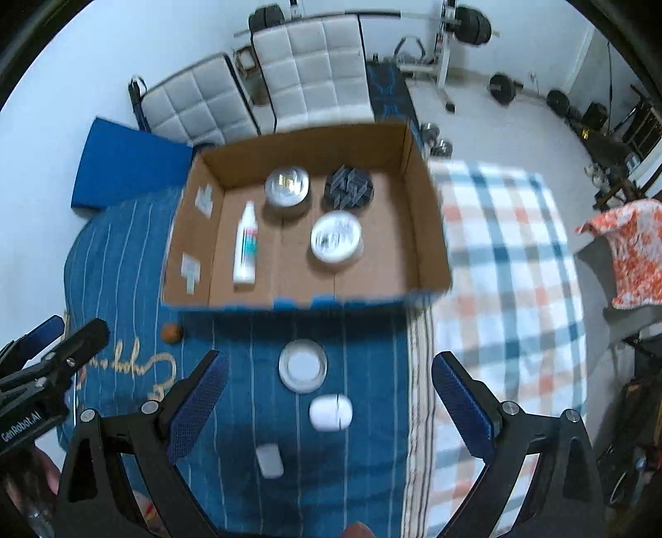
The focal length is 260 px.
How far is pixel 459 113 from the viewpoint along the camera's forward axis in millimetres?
1306

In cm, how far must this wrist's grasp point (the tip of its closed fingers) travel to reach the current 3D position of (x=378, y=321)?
20.6

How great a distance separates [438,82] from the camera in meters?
1.33

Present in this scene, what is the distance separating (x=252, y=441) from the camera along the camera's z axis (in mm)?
297

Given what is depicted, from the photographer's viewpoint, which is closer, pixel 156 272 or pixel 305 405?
pixel 305 405

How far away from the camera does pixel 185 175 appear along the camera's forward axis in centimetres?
73.1

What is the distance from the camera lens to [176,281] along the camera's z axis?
11.37 inches

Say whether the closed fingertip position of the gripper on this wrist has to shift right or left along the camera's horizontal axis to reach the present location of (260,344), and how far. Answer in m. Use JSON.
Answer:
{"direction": "left", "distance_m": 0.098}

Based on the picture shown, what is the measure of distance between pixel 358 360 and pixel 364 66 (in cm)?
96.3

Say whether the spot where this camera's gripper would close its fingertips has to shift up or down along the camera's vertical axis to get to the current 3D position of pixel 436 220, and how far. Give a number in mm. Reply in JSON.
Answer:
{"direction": "up", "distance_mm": 101}

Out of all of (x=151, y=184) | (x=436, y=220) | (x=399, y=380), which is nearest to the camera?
(x=436, y=220)

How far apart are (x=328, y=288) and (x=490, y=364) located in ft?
0.83

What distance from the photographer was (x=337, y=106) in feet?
2.78

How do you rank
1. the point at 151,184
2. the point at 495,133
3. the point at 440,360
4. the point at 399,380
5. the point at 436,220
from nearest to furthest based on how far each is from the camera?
the point at 440,360 < the point at 436,220 < the point at 399,380 < the point at 151,184 < the point at 495,133

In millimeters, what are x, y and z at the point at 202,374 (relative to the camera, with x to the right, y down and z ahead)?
(-49, 36, 84)

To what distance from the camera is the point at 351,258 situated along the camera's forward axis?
324 millimetres

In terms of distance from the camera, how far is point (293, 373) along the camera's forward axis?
306 millimetres

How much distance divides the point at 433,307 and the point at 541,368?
21.4cm

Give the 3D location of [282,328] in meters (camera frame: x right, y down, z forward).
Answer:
(-0.065, 0.064, 0.337)

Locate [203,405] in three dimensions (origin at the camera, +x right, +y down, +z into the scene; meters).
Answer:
(-0.048, 0.047, 0.080)

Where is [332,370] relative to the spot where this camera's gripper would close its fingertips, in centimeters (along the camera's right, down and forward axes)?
(0.1, 7.9, 18.6)

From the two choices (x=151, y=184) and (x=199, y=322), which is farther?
(x=151, y=184)

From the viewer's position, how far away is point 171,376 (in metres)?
0.34

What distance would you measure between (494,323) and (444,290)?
5.93 inches

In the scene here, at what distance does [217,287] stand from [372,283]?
9.15 inches

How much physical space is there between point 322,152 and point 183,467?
55.8 cm

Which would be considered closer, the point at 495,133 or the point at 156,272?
the point at 156,272
